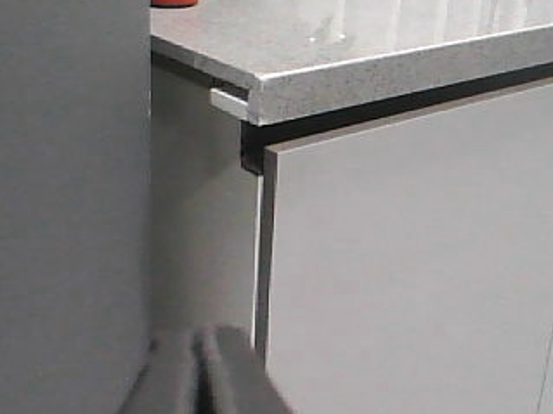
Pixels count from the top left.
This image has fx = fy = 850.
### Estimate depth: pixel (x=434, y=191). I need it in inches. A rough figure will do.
34 in

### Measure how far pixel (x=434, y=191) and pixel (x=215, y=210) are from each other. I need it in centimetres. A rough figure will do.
23 cm

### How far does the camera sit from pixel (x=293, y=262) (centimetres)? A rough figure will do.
76 cm

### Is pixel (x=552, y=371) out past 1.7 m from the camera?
No

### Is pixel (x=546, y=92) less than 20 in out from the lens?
No

